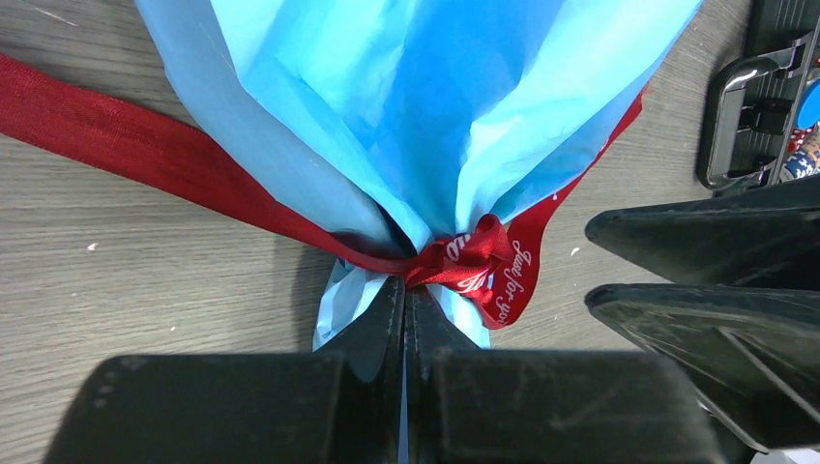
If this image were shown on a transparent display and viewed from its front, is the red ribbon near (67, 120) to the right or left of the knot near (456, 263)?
left
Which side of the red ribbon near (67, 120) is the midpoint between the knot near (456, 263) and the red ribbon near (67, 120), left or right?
right
